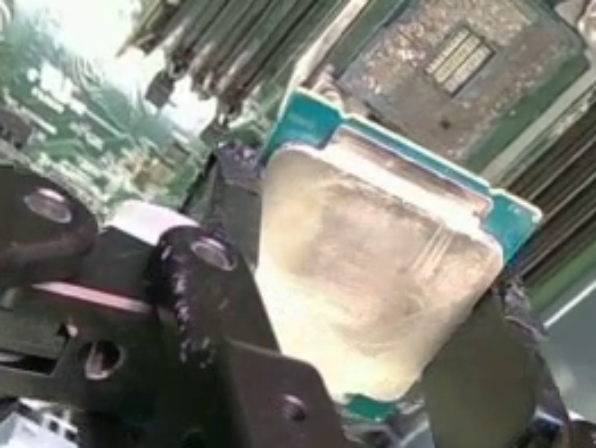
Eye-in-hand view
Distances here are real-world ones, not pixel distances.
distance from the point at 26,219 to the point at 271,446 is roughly 1.6in
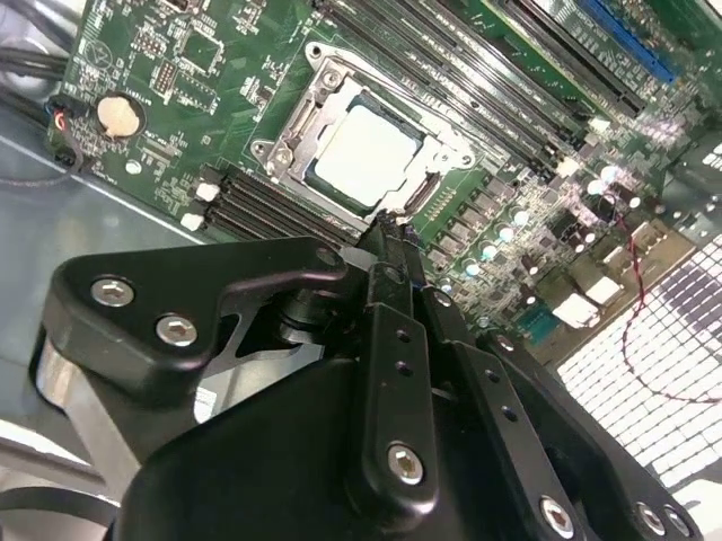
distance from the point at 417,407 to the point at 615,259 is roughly 8.9in
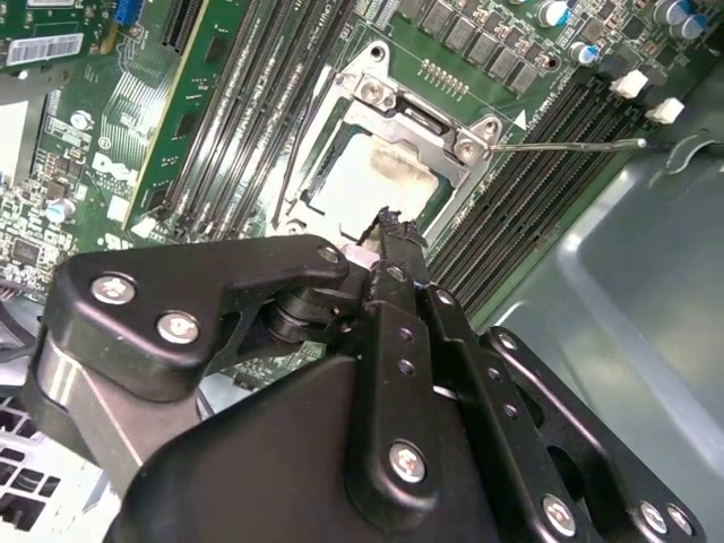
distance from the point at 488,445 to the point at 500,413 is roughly 0.3in
